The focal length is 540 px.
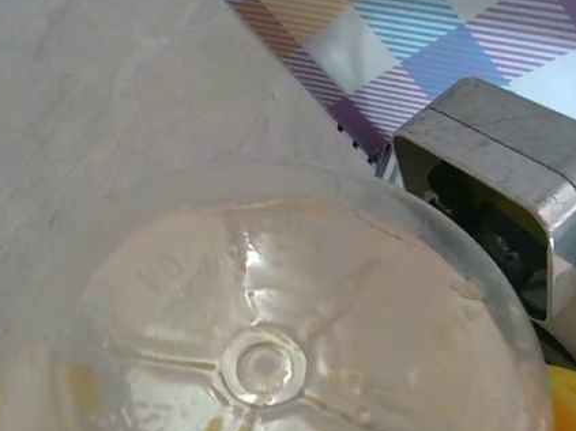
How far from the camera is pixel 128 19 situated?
0.479 meters

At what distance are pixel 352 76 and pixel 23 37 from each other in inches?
15.03

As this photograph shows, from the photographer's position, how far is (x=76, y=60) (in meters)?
0.433

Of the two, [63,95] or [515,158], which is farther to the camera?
[63,95]

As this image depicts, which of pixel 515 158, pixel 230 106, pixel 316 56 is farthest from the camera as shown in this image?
pixel 316 56

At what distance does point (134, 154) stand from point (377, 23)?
12.71 inches

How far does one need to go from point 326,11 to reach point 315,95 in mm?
123

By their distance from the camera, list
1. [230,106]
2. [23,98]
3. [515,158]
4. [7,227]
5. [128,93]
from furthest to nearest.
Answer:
1. [230,106]
2. [128,93]
3. [23,98]
4. [7,227]
5. [515,158]

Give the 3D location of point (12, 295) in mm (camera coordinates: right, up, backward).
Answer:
(-180, -53, -355)

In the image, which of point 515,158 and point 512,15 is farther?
point 512,15

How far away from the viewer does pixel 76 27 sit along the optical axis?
44.1 cm

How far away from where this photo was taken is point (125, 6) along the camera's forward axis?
48.1cm

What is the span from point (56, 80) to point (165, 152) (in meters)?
0.103

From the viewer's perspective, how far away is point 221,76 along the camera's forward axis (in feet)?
1.749

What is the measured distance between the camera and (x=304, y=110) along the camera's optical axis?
0.602m

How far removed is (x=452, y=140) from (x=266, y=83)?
482mm

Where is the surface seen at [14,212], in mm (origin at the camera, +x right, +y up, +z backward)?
(-189, 2, -370)

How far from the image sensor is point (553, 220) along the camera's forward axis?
0.096 m

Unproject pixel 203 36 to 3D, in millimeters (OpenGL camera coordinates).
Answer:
(-85, 182, -534)

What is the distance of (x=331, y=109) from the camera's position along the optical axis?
710 mm

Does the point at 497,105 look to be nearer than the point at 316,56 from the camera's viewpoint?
Yes

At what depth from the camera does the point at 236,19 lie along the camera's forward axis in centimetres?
57.2

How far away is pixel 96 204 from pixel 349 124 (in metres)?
0.400
